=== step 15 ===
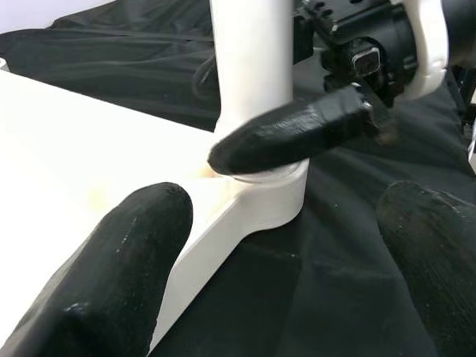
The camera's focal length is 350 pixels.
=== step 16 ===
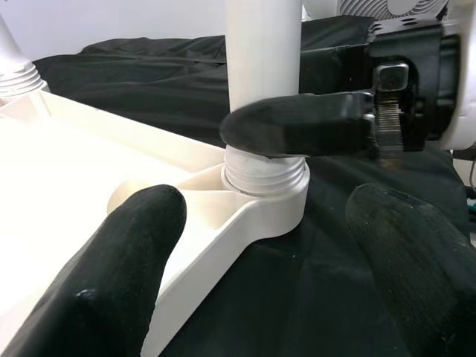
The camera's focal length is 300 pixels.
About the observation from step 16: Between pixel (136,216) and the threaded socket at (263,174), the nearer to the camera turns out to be pixel (136,216).
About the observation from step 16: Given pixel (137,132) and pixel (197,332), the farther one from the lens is pixel (137,132).
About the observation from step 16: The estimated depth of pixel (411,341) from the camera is 7 centimeters.
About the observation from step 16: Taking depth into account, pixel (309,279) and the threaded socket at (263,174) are 7 centimeters apart.
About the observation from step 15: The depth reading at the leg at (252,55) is 16 centimeters.
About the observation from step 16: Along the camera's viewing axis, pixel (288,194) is 17 centimeters out.
